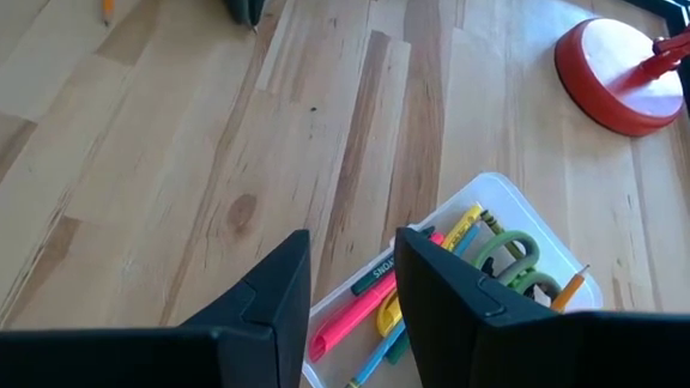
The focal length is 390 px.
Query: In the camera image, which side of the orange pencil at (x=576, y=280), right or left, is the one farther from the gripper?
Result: Right
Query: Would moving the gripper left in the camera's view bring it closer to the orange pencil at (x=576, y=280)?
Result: No
